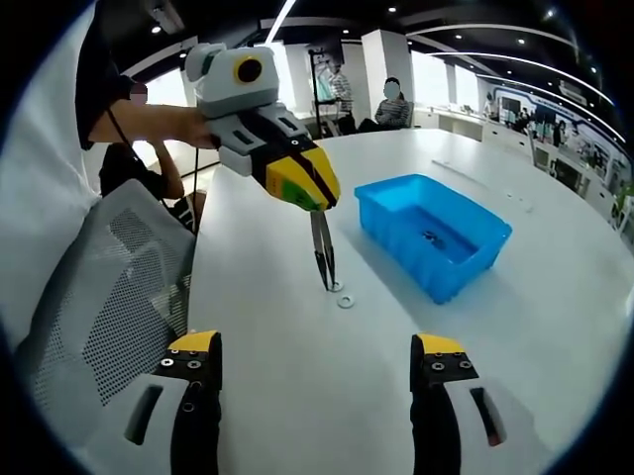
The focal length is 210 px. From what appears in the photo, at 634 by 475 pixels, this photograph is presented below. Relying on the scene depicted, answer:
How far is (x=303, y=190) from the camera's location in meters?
0.13

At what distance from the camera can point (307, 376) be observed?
0.13 m

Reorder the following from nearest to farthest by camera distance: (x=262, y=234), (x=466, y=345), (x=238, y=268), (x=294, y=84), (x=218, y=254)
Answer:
(x=466, y=345)
(x=238, y=268)
(x=218, y=254)
(x=262, y=234)
(x=294, y=84)

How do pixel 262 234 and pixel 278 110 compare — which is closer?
pixel 278 110

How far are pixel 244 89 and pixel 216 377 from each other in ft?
0.71

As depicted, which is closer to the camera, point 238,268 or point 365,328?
point 365,328

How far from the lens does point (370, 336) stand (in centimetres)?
15.5

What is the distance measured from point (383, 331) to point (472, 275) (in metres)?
0.10

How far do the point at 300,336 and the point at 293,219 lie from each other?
0.19 metres

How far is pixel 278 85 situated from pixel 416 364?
25.6 cm

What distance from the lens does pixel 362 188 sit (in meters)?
0.25

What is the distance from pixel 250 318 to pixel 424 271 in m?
0.17

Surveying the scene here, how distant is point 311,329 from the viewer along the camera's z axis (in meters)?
0.17

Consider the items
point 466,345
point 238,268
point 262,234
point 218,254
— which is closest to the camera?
point 466,345

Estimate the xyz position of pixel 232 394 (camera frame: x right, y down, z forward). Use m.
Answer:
(-0.068, 0.120, 0.122)

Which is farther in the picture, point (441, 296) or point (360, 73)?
point (360, 73)

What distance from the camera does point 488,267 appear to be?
7.18 inches

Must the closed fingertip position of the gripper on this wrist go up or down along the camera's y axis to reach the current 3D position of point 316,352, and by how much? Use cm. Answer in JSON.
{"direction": "down", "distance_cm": 2.6}

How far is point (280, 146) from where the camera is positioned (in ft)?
0.48

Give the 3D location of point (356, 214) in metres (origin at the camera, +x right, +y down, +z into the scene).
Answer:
(0.055, -0.041, 0.303)

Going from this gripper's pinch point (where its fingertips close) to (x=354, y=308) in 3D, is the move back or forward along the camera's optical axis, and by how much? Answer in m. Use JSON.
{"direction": "forward", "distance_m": 0.054}

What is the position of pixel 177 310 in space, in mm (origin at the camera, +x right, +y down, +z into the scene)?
(-175, 85, 207)

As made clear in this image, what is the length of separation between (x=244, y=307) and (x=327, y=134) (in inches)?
97.42

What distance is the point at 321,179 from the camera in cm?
14.3

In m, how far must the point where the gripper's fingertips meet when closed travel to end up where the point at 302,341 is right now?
0.04

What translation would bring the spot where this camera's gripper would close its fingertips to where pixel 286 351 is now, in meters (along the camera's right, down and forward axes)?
(-0.030, 0.028, 0.027)

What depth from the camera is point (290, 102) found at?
3.34 metres
